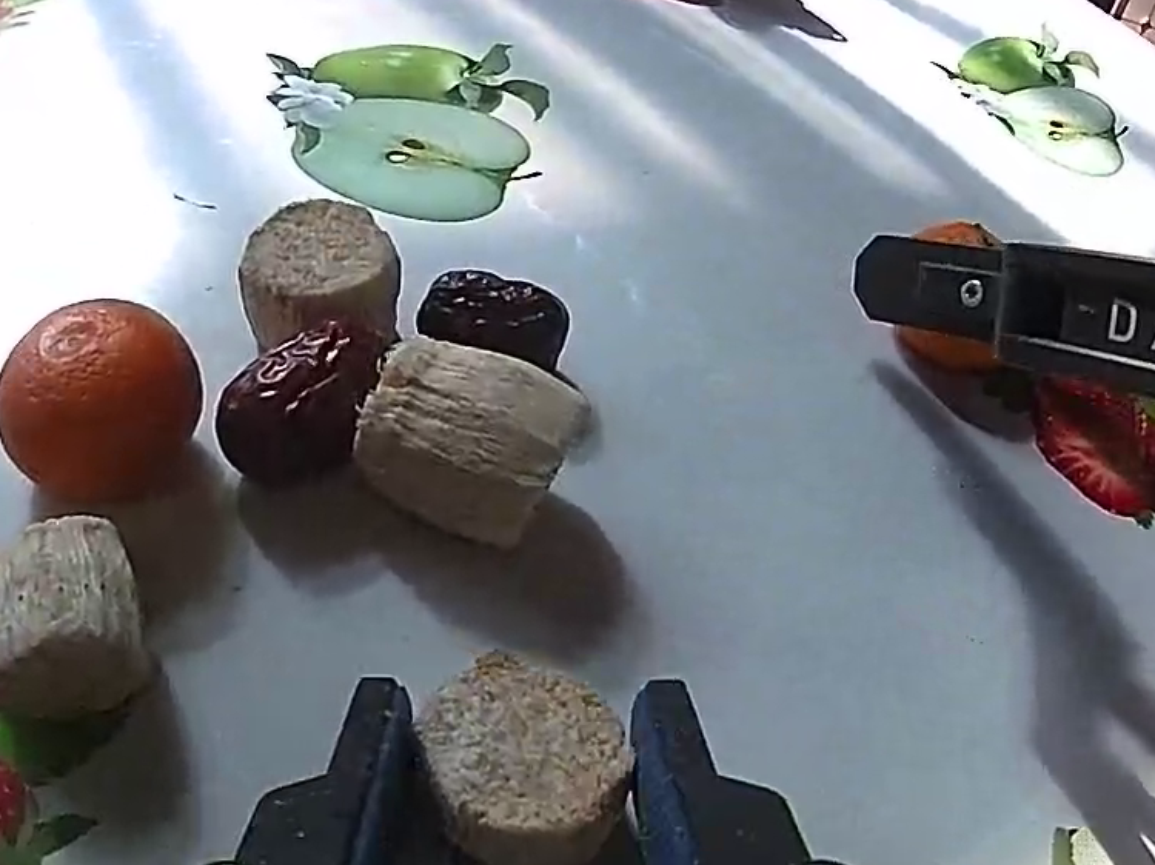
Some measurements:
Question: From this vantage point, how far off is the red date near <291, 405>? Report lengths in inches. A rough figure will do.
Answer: 5 in

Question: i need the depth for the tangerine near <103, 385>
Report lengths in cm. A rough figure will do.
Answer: 13 cm

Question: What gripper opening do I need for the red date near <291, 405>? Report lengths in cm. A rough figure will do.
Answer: 2 cm

